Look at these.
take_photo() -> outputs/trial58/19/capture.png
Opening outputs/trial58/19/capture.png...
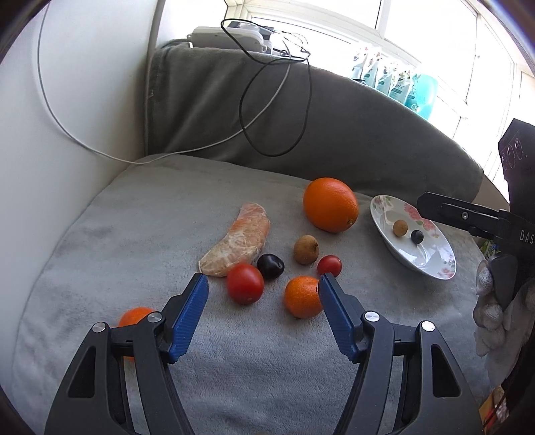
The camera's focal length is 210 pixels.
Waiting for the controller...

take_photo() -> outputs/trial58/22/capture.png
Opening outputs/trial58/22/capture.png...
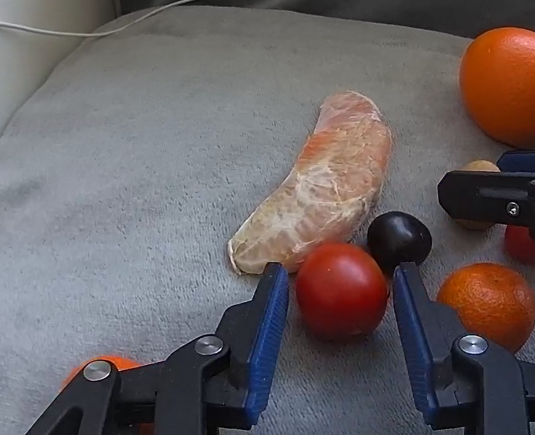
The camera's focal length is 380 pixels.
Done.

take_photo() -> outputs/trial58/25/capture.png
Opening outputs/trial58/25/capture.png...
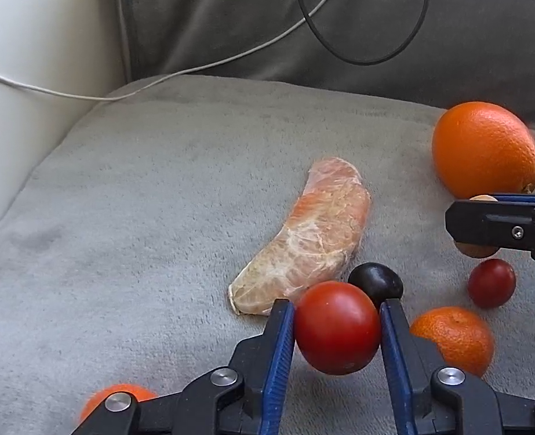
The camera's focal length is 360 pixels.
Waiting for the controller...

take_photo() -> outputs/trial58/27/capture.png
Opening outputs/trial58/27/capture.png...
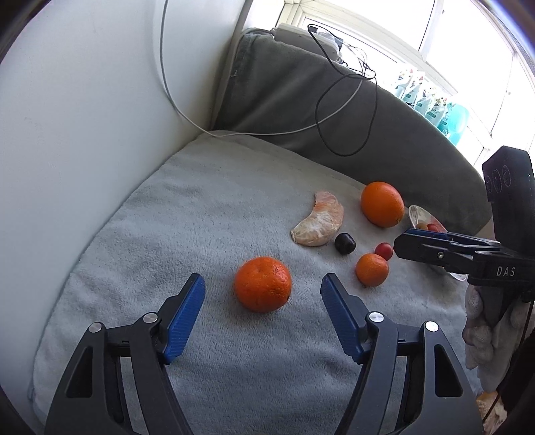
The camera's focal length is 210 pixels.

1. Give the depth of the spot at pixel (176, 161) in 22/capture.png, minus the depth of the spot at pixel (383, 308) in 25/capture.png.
0.067m
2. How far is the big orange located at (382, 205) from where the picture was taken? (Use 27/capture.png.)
about 0.248m
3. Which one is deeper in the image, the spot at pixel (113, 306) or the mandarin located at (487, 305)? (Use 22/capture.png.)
the spot at pixel (113, 306)
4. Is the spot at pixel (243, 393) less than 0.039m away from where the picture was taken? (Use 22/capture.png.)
no
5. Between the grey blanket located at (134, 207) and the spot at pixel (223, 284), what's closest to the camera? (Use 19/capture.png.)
the spot at pixel (223, 284)
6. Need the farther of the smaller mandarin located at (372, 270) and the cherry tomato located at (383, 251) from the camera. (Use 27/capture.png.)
the cherry tomato
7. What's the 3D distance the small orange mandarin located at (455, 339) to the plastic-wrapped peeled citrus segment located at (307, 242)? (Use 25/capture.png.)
about 0.074m
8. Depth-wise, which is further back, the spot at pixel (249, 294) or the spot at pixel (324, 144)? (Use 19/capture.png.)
the spot at pixel (324, 144)
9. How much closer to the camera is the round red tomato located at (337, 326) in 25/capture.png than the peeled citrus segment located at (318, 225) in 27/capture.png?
0.107m
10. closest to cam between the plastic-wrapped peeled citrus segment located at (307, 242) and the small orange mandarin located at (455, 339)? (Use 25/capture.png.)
the small orange mandarin
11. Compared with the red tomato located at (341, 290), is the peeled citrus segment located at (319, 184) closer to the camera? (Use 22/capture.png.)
no
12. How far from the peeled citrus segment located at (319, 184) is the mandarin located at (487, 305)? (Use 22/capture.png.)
about 0.074m
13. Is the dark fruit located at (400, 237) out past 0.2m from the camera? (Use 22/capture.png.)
no
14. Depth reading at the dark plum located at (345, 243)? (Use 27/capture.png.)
about 0.209m
